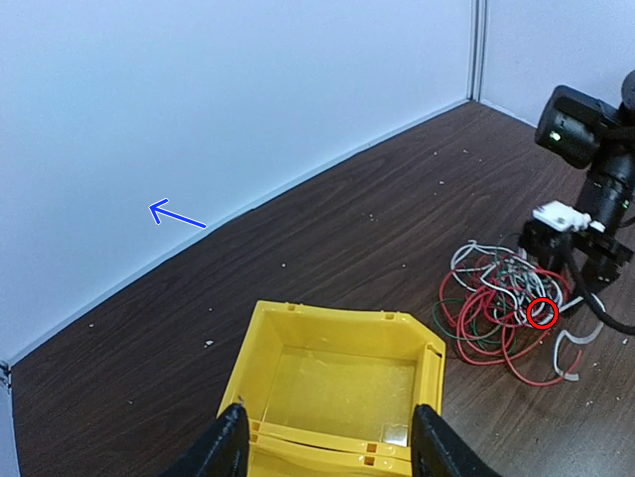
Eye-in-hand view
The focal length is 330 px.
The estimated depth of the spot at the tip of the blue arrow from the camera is 44.4 centimeters.
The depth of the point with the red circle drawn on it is 32.2 centimeters.
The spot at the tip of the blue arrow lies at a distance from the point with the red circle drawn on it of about 53.6 centimeters.
